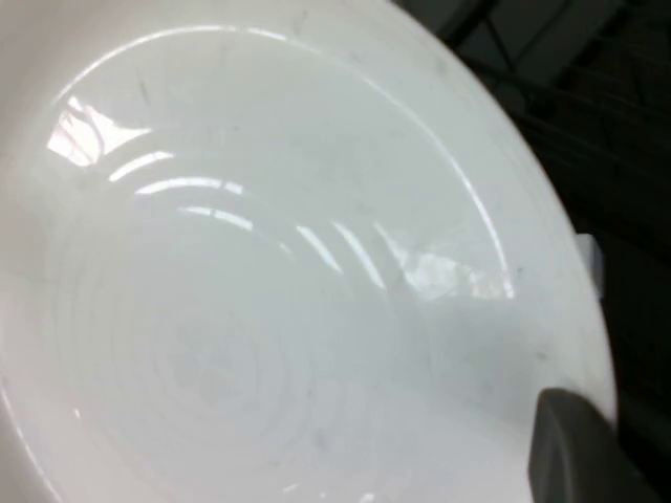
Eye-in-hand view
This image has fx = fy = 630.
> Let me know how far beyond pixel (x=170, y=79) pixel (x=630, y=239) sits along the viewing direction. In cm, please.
26.9 centimetres
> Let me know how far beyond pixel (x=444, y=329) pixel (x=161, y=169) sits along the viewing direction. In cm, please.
3.0 centimetres
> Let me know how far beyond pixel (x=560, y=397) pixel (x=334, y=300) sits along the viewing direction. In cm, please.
3.8 centimetres
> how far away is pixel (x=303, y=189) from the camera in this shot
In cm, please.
15.0 centimetres
